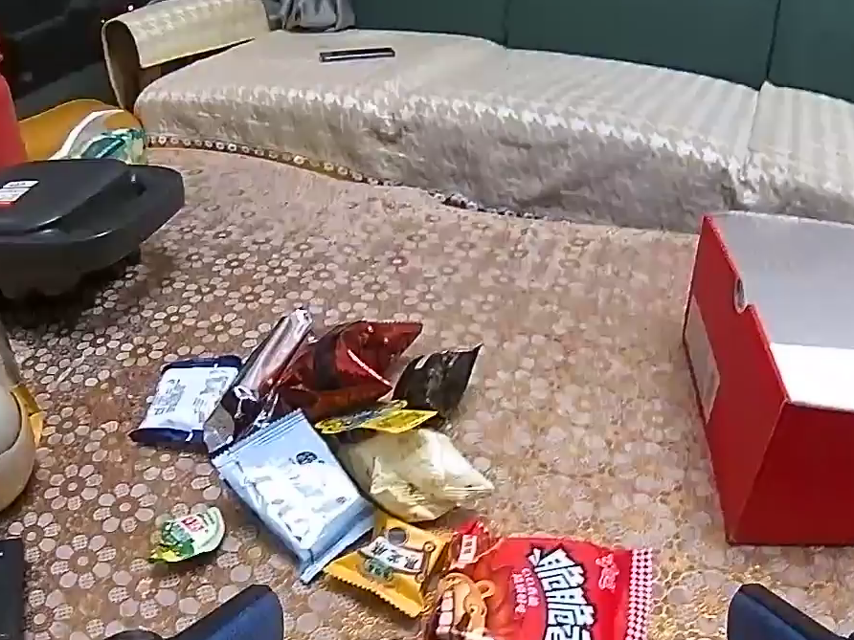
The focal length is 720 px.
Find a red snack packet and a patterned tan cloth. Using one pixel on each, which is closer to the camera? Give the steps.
Red snack packet: pixel (538, 614), depth ≈ 32.5 cm
Patterned tan cloth: pixel (580, 420), depth ≈ 47.5 cm
Comparison: 32.5 < 47.5
Answer: red snack packet
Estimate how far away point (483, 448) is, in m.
0.452
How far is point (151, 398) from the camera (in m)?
0.475
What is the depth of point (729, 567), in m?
0.385
